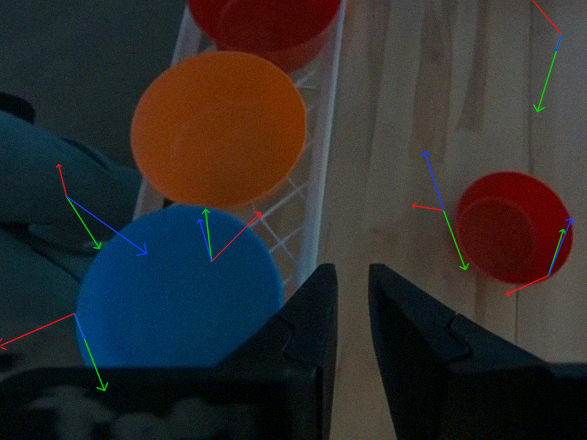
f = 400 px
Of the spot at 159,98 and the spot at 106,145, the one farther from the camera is the spot at 106,145.
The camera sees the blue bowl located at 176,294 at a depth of 11.0 inches.
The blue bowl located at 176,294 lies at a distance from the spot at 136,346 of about 1.6 inches.
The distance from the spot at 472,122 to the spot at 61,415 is 20.1 inches.
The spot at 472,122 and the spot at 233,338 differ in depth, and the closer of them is the spot at 233,338.
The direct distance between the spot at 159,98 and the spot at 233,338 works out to 7.0 inches.
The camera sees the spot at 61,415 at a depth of 1.4 inches.
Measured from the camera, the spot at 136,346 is 10.5 inches away.
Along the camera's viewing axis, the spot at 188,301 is 11.0 inches out.
